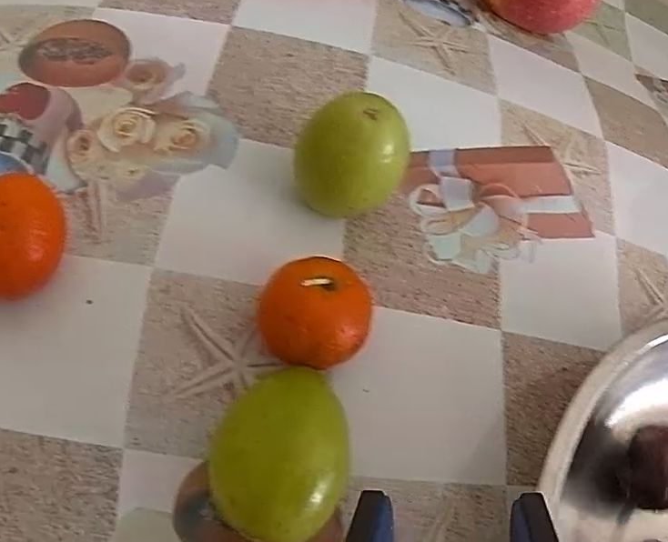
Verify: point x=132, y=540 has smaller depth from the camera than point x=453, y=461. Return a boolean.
true

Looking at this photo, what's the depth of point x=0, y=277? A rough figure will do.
~0.15 m

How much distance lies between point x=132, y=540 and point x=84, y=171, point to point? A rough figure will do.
~0.13 m

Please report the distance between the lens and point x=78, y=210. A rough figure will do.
~0.19 m

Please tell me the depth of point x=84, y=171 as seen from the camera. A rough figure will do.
~0.20 m

